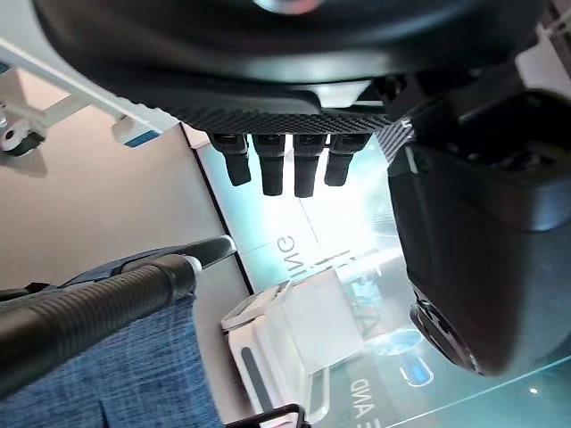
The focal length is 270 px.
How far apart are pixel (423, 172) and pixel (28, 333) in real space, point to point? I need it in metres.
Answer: 0.125 metres
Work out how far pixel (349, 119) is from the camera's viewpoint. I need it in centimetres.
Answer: 7.3 centimetres
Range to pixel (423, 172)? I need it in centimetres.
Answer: 6.1 centimetres
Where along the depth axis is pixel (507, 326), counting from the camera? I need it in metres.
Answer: 0.062 metres
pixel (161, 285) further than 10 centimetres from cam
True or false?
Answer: true
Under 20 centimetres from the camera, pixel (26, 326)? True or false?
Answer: true
